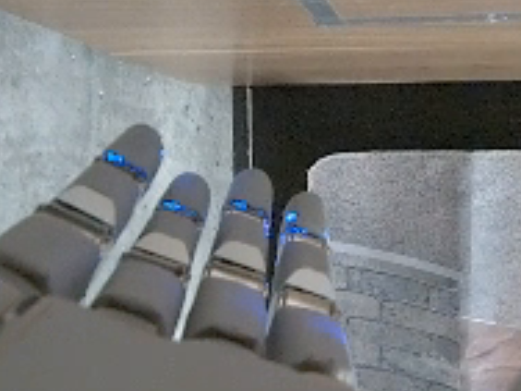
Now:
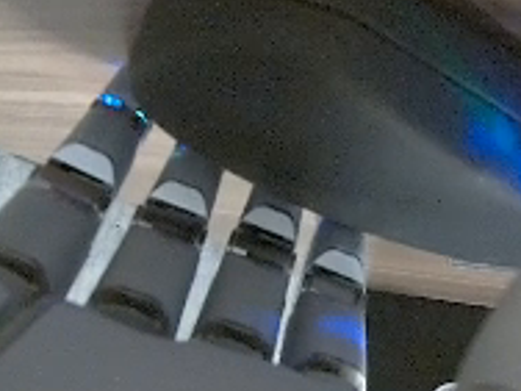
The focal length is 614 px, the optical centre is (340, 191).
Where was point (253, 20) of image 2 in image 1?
out of view
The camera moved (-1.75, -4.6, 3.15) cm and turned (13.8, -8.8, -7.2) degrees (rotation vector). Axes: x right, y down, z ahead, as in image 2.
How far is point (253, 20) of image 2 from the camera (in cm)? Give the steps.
Same point in image 1: out of view, so can't triangulate
Depth ≈ 10.1 cm
